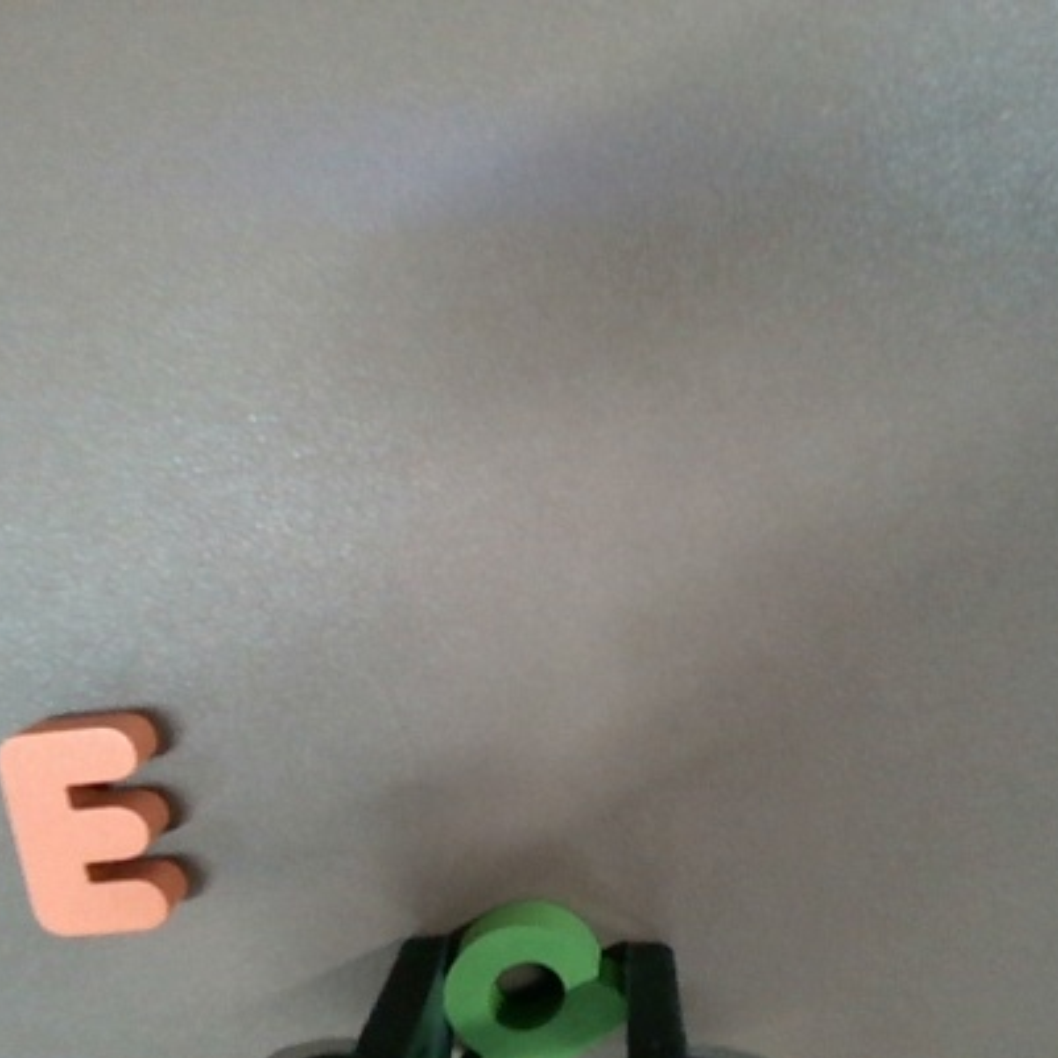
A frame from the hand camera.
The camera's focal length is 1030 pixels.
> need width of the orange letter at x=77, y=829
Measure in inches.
Maybe 0.8 inches.
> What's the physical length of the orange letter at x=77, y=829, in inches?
Around 1.3 inches, longest side.
